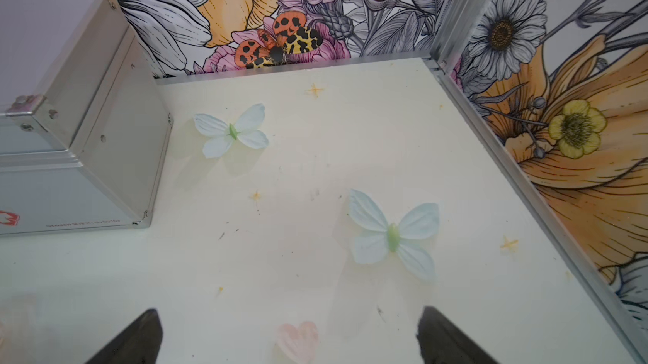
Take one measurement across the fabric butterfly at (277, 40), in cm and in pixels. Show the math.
Physical span ≈ 13.6 cm
Edge pixels: (234, 58), (309, 27)
Span in the image = √((309 - 234)² + (58 - 27)²) = 81 px
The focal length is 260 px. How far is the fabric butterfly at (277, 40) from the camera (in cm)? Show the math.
Depth = focal length · physical span / span in the image = 260 · 13.6 / 81 = 43.7 cm
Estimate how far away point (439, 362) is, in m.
0.08
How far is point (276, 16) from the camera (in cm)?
40.6
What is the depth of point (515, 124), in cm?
39.0
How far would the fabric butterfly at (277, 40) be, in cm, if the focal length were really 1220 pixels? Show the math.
Depth = focal length · physical span / span in the image = 1220 · 13.6 / 81 = 204.8 cm
